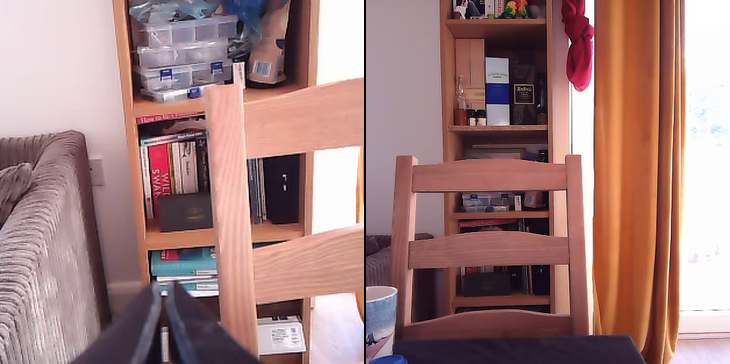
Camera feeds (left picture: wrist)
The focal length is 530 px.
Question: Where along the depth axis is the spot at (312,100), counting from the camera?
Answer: 50.7 cm

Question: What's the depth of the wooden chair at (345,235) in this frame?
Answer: 52.4 cm

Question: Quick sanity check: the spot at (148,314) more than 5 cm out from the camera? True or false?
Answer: true

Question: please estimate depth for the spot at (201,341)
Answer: 9.8 cm

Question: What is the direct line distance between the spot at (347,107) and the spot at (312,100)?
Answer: 3.5 cm

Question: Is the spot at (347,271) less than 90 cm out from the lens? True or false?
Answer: true

